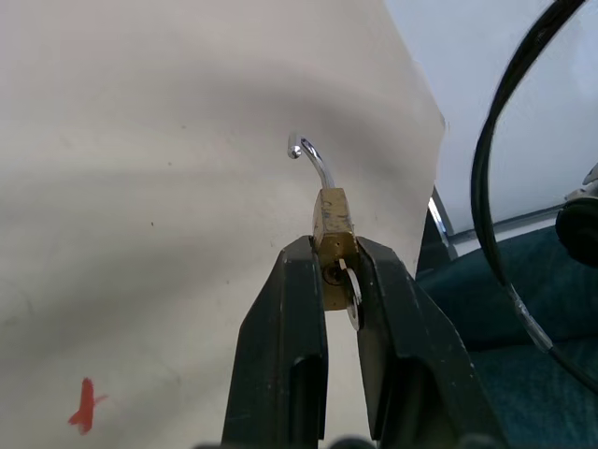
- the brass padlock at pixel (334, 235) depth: 8.9 centimeters
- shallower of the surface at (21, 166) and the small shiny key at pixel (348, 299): The small shiny key at pixel (348, 299)
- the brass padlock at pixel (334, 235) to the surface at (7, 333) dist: 10.0 centimeters
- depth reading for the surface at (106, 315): 12.8 centimeters
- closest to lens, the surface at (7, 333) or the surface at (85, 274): The surface at (7, 333)
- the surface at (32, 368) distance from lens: 10.9 centimeters
